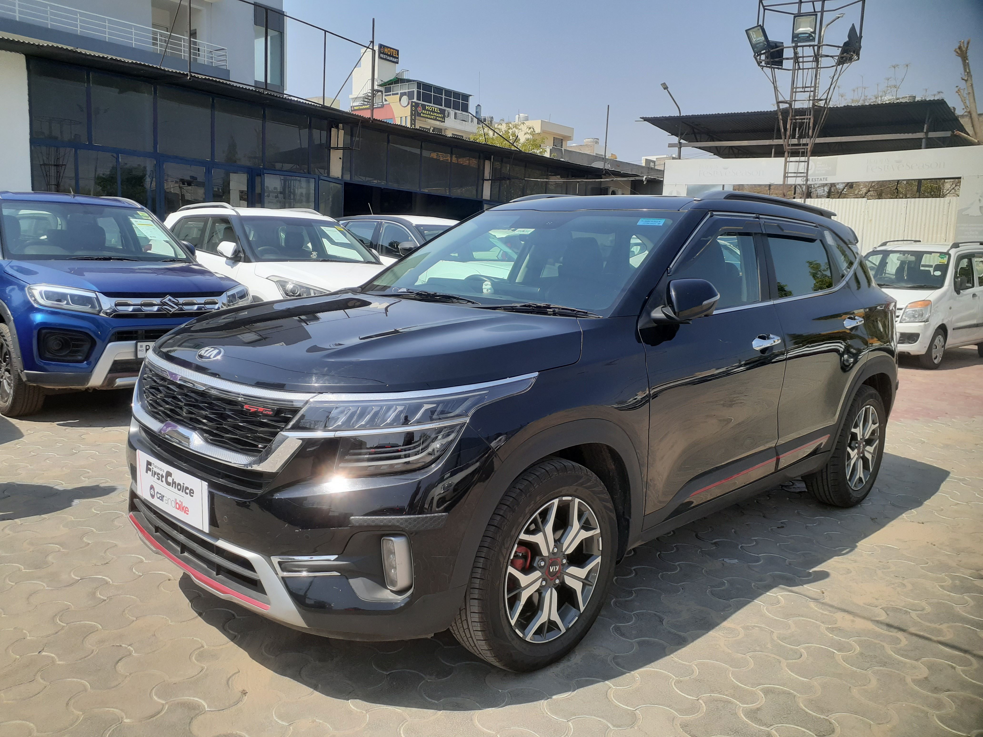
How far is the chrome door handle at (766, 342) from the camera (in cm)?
331.6
